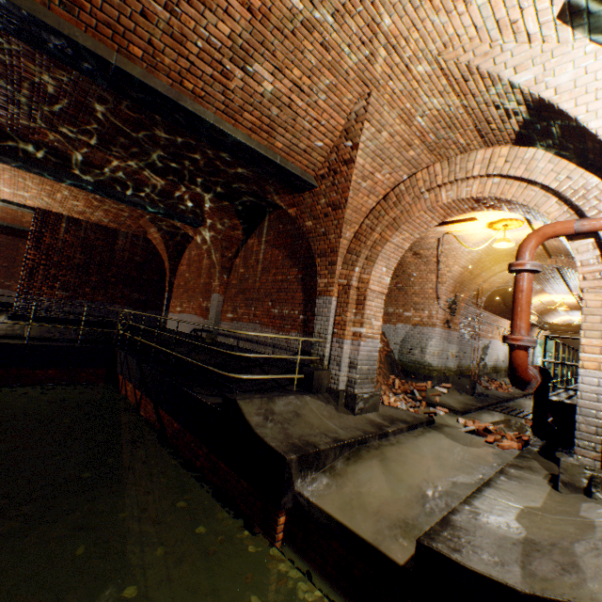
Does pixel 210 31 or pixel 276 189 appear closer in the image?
pixel 210 31

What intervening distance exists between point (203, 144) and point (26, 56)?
7.94 ft

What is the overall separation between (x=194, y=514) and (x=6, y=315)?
38.4 feet

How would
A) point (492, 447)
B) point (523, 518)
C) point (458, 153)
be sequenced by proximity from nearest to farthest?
point (523, 518)
point (458, 153)
point (492, 447)

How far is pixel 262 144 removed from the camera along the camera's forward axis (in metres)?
4.99

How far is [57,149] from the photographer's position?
6.46 metres

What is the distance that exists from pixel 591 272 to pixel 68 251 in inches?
565

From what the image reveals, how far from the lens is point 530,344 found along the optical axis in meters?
3.87

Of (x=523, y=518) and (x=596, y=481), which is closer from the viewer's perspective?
(x=523, y=518)

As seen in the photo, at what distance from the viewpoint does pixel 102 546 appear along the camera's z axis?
24.4 ft

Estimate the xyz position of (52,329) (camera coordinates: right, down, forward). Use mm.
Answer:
(-8672, 1000, 10492)

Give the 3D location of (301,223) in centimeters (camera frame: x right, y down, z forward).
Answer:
(1, -176, 682)

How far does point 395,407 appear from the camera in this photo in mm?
7129

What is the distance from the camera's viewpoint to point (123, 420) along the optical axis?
28.6ft

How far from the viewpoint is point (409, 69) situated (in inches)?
143

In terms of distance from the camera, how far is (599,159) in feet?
11.9

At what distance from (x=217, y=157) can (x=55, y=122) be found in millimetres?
3079

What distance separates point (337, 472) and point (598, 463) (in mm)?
3036

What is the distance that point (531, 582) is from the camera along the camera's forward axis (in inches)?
80.9

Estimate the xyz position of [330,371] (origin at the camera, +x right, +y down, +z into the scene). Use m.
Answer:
(0.62, 1.46, 6.25)

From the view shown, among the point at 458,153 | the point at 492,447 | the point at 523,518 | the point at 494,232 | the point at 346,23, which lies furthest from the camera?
the point at 494,232

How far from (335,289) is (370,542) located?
434cm
